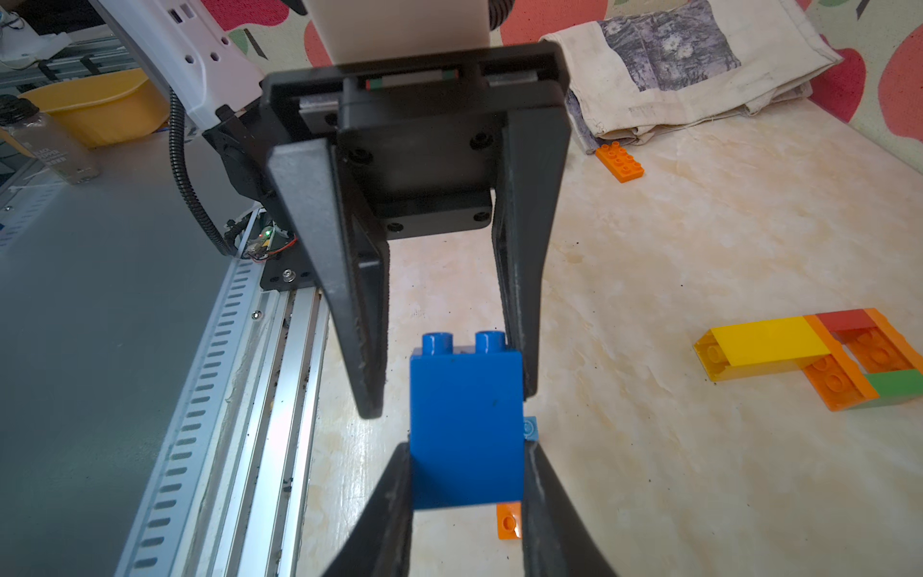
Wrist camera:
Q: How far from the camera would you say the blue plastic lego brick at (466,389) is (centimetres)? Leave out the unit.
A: 9.2
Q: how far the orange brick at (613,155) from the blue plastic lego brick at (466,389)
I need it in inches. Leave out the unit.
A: 17.1
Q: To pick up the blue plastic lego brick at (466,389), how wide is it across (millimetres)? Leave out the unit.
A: 32
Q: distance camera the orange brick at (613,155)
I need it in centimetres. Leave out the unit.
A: 43.2
